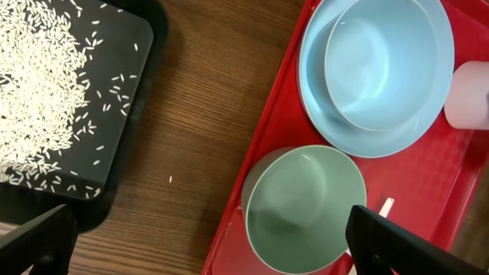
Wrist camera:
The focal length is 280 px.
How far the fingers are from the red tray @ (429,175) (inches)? 14.1 inches
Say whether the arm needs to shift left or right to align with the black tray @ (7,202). left
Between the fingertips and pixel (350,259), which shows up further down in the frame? pixel (350,259)
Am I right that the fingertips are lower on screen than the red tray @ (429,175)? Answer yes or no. yes
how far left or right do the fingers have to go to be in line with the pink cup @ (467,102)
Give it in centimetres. right by 26.7 centimetres
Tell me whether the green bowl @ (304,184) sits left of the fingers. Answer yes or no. no
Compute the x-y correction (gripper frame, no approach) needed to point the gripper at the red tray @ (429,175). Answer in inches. right by 10.3 inches, then down by 5.3 inches
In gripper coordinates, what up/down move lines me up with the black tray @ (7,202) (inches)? down by 3.0 inches
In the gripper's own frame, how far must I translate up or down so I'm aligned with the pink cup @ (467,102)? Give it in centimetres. down by 3.9 centimetres
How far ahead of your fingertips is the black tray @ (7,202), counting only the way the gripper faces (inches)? 3.6 inches
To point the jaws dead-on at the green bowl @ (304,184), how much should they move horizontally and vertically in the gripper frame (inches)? right by 3.7 inches, then down by 4.6 inches
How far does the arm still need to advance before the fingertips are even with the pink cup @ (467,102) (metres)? 0.200 metres
